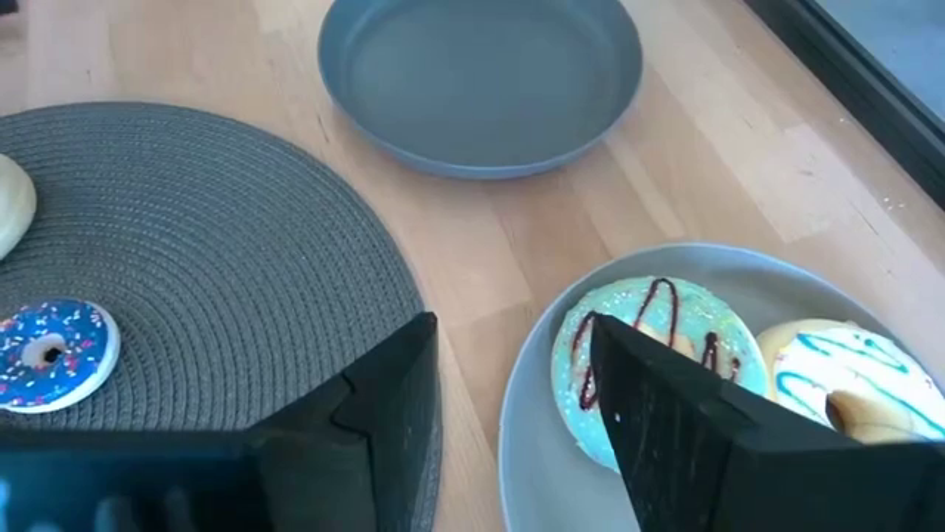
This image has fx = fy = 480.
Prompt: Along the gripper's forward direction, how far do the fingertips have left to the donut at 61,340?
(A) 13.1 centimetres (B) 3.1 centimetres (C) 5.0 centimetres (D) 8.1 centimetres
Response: (D)

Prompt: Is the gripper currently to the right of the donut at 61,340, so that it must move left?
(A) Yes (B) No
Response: (A)

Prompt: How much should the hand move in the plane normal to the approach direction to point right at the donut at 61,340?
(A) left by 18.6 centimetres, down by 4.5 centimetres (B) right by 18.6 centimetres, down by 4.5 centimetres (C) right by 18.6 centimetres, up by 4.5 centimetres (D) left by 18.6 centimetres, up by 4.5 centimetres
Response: (A)

